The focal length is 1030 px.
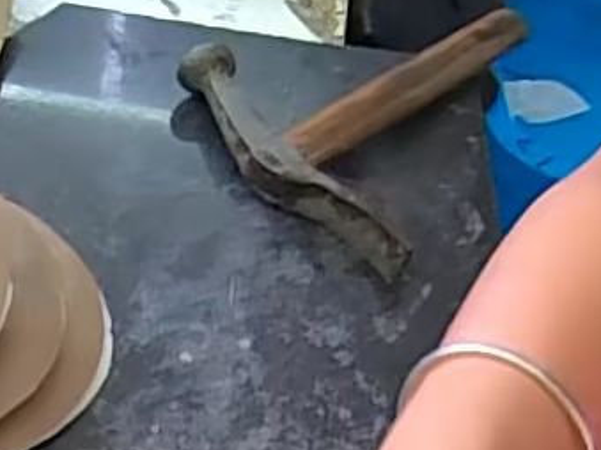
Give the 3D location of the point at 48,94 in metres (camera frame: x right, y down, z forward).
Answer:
(-0.127, -0.066, 0.507)

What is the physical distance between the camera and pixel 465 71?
564 millimetres

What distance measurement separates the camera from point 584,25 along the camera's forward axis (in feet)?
3.815

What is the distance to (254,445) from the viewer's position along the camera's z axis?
16.28 inches

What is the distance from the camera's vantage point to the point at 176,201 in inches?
19.02

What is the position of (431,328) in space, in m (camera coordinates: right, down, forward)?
(0.055, 0.044, 0.467)

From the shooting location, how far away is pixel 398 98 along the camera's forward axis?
0.527 meters

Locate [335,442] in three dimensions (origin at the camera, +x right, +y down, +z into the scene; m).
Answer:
(0.012, 0.085, 0.422)

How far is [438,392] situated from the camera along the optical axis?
0.307 meters

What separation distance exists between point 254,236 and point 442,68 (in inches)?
5.78

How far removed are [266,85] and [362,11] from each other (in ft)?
0.369

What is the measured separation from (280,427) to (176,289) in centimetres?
7.6

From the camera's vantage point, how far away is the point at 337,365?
17.48 inches

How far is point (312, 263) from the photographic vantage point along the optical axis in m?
0.476

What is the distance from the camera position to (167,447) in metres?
0.404
